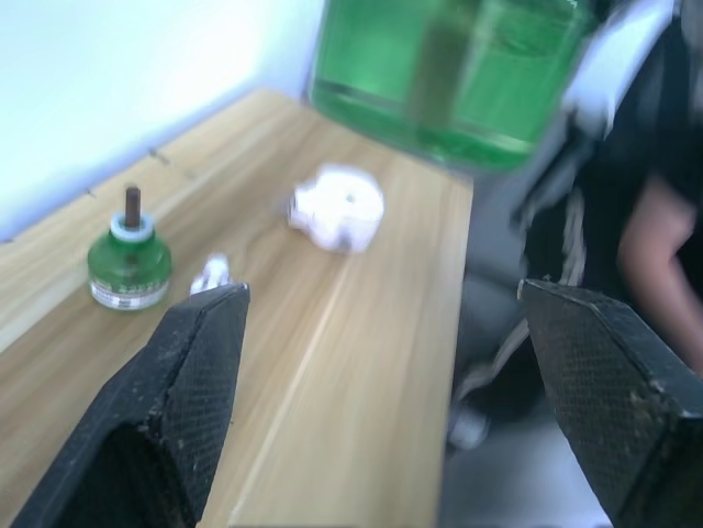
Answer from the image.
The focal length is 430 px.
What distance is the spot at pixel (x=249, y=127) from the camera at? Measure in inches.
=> Approximately 17.8 in.
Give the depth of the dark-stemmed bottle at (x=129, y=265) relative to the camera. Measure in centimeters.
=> Approximately 23.3 cm.
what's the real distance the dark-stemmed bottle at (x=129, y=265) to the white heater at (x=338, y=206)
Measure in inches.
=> Approximately 6.3 in.
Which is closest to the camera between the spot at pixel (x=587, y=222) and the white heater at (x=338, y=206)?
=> The white heater at (x=338, y=206).
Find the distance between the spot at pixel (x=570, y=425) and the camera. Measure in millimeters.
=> Approximately 79 mm.
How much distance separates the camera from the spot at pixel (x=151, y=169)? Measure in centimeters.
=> Approximately 35.0 cm.
